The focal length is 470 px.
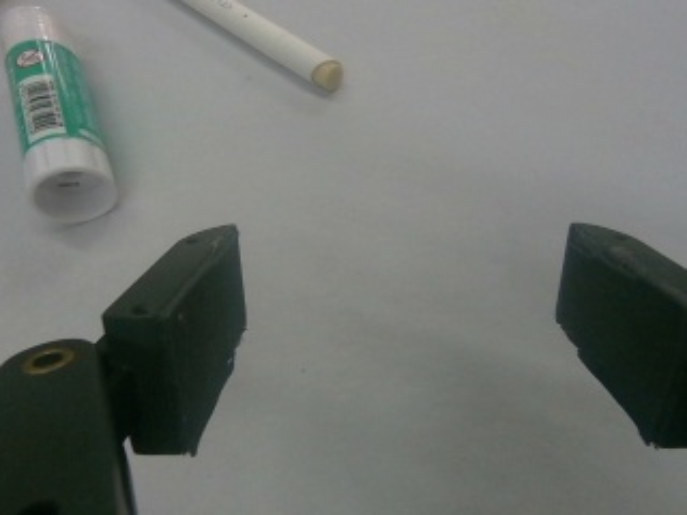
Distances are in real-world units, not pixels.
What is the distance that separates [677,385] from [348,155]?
128 millimetres

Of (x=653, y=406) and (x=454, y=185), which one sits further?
(x=454, y=185)

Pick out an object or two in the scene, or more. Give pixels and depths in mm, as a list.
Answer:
- green-and-white glue stick [56, 127]: 155 mm
- bare white table [516, 162]: 164 mm

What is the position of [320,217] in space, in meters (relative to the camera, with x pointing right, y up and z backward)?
(-0.007, 0.013, -0.159)

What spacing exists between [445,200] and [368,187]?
2.7 cm

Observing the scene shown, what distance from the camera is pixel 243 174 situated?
17.1 centimetres

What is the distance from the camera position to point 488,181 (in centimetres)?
16.1

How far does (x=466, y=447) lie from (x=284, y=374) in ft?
0.174

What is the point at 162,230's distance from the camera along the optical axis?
16.2 cm

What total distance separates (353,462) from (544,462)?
0.049 meters

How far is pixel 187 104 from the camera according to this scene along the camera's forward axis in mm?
192

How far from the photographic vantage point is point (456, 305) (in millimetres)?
139

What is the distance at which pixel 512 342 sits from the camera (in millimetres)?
132

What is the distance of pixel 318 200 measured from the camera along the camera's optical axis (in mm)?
163

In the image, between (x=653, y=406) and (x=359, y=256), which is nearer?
(x=653, y=406)

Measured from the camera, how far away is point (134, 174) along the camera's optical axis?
17.5 centimetres

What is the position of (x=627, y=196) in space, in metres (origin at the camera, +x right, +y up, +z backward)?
(0.097, 0.021, -0.153)

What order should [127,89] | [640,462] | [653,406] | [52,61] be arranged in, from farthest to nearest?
[127,89], [52,61], [640,462], [653,406]
